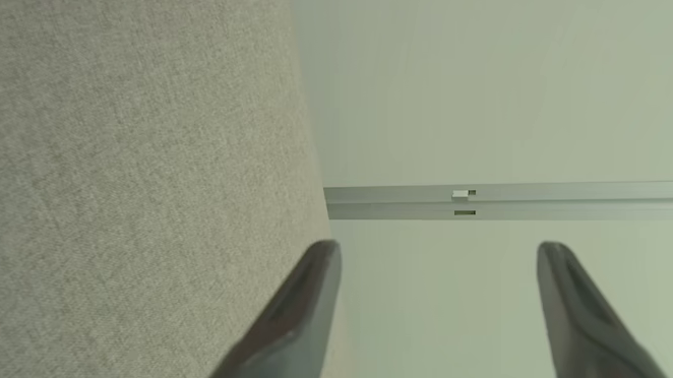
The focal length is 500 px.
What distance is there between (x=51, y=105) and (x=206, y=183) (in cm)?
8.9

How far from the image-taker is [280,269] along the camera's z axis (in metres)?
0.335

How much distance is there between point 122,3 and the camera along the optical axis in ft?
0.698

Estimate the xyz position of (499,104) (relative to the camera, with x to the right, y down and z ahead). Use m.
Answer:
(0.232, -0.122, 0.685)

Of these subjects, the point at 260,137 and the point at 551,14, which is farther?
the point at 551,14

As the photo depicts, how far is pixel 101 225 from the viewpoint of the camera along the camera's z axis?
19.7cm

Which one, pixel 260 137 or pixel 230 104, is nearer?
pixel 230 104

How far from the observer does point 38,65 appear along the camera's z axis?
176 millimetres

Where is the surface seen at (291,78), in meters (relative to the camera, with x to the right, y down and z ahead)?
(-0.031, -0.081, 0.386)

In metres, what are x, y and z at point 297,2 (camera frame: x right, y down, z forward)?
(-0.047, -0.248, 0.701)

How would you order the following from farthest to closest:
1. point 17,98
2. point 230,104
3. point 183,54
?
point 230,104 → point 183,54 → point 17,98

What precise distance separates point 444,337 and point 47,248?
0.808 metres

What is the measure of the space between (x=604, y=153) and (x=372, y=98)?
1.139ft

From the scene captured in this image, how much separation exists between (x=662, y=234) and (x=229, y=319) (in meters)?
0.718

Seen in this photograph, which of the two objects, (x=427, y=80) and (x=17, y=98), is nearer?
(x=17, y=98)

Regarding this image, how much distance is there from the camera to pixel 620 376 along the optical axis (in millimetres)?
66

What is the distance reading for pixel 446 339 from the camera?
88.5cm

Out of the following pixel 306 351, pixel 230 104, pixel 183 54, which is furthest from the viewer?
pixel 230 104

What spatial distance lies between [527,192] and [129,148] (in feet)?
2.087

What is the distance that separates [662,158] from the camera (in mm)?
657

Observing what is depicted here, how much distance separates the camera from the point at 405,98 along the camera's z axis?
2.347 ft

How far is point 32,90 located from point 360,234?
2.256 feet

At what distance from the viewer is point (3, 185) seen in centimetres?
16.3
